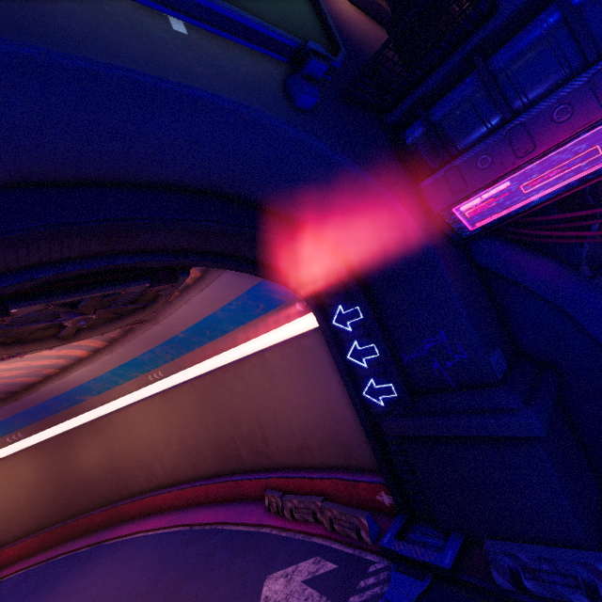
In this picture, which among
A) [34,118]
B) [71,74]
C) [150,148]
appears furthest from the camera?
[150,148]

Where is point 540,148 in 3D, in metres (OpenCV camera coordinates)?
(5.31, -3.39, 6.67)

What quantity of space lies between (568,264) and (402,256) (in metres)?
5.56

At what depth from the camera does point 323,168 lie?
7.04 metres

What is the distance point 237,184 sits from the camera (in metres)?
7.25

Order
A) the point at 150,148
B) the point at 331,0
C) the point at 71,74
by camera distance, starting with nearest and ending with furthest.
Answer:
1. the point at 71,74
2. the point at 150,148
3. the point at 331,0

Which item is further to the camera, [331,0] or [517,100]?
[331,0]

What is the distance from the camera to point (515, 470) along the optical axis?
767 centimetres

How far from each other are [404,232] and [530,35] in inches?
187

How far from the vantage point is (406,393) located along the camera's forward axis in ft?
31.4

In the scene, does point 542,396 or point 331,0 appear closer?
point 542,396

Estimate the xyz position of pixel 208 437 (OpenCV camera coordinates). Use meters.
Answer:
(-5.90, 8.71, 19.16)

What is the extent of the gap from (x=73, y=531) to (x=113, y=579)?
10.9 m

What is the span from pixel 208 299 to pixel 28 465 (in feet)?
80.2

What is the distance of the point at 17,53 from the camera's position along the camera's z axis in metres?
3.34

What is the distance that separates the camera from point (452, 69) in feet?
24.5

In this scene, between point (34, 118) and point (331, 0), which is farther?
point (331, 0)

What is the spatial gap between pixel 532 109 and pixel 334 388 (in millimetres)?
10782

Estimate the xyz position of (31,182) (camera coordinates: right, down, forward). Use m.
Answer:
(-4.57, -2.00, 5.10)

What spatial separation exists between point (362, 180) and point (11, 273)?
7961 millimetres

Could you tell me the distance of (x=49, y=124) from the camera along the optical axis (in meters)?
4.28

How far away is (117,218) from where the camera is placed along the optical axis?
230 inches

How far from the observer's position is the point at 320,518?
1270 cm
